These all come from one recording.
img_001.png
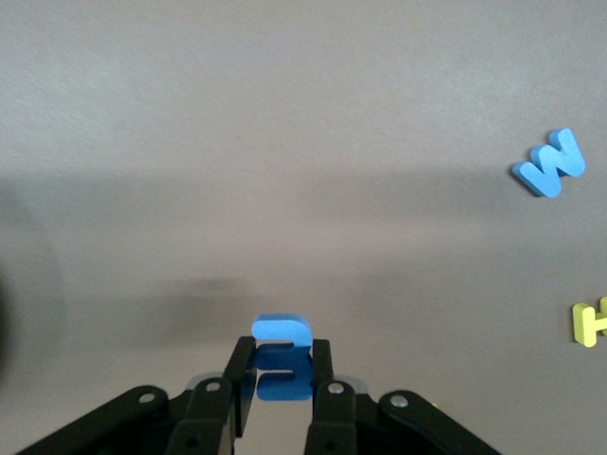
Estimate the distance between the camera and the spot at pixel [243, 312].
241 millimeters.
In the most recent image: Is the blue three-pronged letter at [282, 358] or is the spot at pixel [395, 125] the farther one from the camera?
The spot at pixel [395, 125].
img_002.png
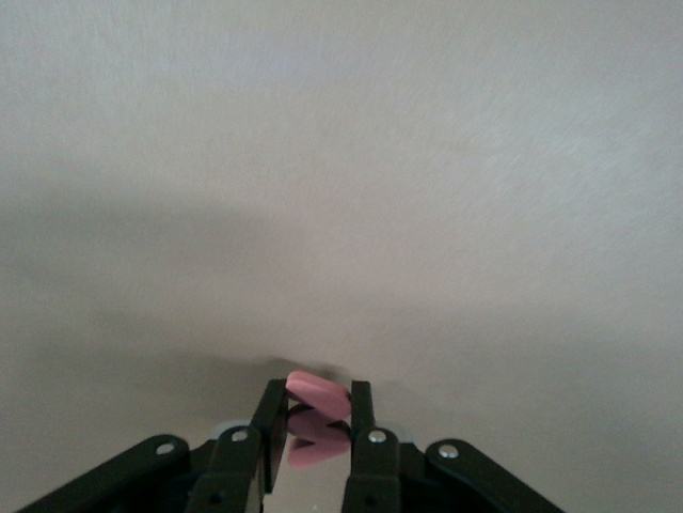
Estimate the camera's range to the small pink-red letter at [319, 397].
146 millimeters.
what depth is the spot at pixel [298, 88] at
151 millimeters.
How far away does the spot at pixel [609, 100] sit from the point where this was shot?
157 millimeters.
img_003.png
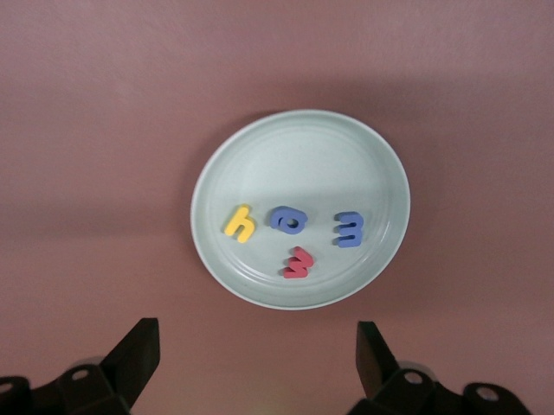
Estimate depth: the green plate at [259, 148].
295 millimeters.
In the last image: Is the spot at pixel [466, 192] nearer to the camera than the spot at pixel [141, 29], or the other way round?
The spot at pixel [141, 29].
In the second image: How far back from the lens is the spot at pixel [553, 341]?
172 millimeters.
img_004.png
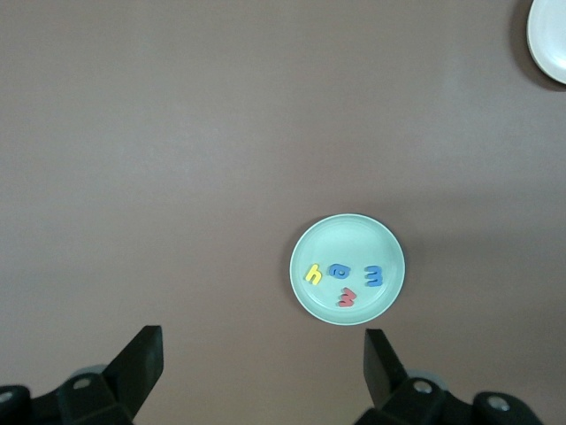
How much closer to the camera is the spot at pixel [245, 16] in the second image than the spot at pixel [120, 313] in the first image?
89 millimeters.
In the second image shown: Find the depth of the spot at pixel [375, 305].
166 millimeters.
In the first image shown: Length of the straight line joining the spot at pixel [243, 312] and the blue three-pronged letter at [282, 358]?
101 millimeters.
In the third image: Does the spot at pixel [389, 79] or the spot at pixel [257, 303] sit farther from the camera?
The spot at pixel [257, 303].
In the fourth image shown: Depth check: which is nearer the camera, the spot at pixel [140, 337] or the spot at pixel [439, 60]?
The spot at pixel [140, 337].
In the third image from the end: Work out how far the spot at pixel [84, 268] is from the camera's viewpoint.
159 millimeters.
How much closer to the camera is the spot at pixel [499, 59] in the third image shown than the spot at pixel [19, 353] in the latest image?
361 millimeters.
